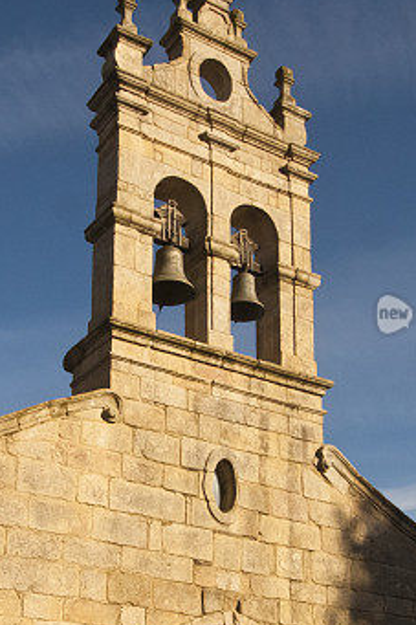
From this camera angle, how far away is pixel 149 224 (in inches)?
459

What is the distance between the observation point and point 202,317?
1197 cm

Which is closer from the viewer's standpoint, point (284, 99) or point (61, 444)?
point (61, 444)

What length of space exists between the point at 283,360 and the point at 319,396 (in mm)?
605

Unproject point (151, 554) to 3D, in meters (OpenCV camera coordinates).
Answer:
(-0.55, 2.33, 10.56)

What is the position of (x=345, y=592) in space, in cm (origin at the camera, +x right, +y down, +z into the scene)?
(149, 305, 1200)

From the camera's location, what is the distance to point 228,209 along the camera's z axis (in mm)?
12559

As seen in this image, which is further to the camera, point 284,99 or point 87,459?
point 284,99

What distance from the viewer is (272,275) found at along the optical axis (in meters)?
12.8

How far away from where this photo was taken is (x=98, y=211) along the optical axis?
11.8m

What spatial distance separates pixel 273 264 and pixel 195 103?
2.06m

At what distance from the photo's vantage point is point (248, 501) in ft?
37.8

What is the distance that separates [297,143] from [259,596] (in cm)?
546

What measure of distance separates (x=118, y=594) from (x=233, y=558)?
4.84ft

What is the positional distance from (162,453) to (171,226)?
8.71ft

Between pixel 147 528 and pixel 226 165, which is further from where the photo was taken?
pixel 226 165

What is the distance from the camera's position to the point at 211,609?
10.8m

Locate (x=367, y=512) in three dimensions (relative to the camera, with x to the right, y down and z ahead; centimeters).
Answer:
(181, 228, 1259)

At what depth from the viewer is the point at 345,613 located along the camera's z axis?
39.1 feet

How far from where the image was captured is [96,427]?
10.6 m

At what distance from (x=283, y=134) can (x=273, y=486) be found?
4363mm
